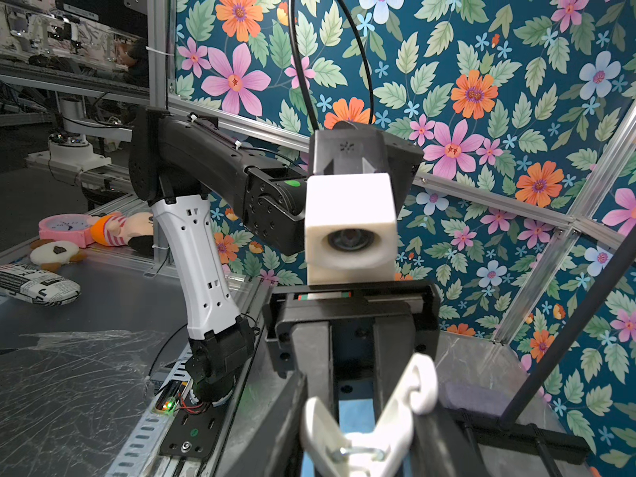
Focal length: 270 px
(1) Give the depth of the surface at (519, 82) relative to the camera.
Solution: ~20.6in
(2) Give the depth of the surface at (541, 232) relative to the camera.
Solution: ~25.9in
(3) Give the depth of the surface at (338, 76) relative to the camera.
Solution: ~21.9in
(4) Give the depth of the surface at (105, 307) relative to the camera.
Solution: ~24.8in
(5) Give the depth of the surface at (411, 17) relative to the camera.
Solution: ~19.7in
(6) Give the depth of the surface at (85, 180) relative to the camera.
Solution: ~41.9in
(7) Can you tell how far the surface at (159, 433) is from the camera?
Solution: ~17.6in
